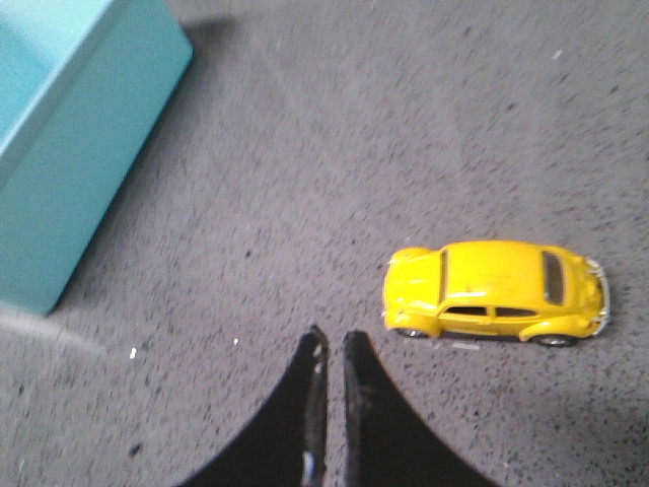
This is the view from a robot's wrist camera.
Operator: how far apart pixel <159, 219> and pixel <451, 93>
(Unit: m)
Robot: Roughly 0.242 metres.
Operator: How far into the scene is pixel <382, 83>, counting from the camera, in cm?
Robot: About 38.3 centimetres from the camera.
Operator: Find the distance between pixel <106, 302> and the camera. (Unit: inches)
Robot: It's 14.5 inches away.
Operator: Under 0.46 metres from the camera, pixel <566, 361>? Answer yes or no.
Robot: yes
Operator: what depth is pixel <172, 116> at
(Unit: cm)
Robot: Roughly 46.3 centimetres from the viewpoint.
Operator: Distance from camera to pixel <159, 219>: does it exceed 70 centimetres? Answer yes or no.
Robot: no
